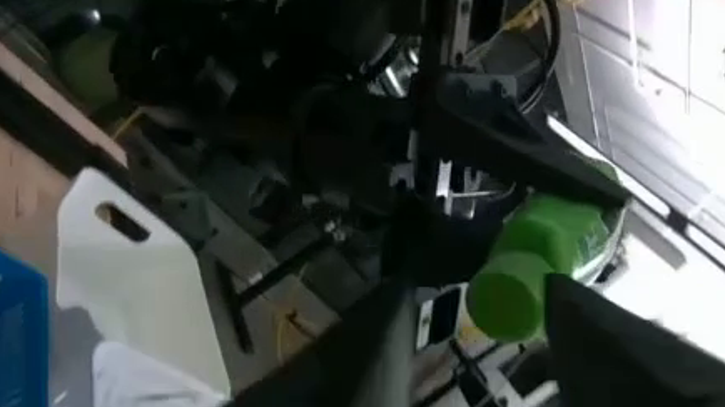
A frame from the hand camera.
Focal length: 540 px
Prompt: What's the distance to the spot at [608, 190] from the camera position in millimetres? No need to be exact. Digits only.
Response: 180

Prompt: Of the spot at [446, 84] and the spot at [231, 261], is the latter farther from the camera? Yes or no?
Response: yes

Prompt: quick check: the spot at [450, 82] or the spot at [380, 376] closer to cam?
Response: spot at [380, 376]

Prompt: Depth estimate for the spot at [77, 200], please. (in millimetres) No need to be exact. Digits only.
Response: 465

